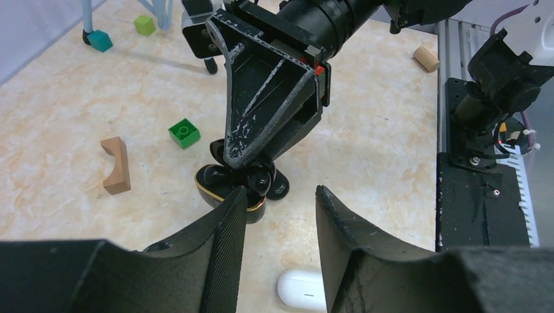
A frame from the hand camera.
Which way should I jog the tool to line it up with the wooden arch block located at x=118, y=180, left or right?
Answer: Left
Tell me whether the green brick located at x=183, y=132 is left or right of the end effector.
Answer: Left
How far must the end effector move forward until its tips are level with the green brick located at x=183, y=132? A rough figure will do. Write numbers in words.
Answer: Twenty-one centimetres
